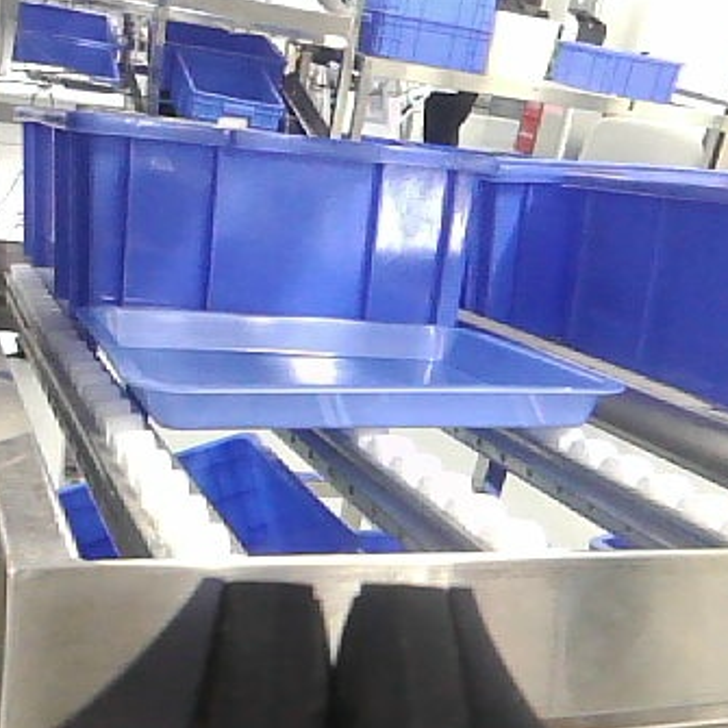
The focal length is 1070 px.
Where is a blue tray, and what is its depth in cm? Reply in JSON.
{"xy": [359, 366], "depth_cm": 84.3}
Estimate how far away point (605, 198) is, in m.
0.98
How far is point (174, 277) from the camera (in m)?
0.82
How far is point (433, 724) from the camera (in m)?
0.09
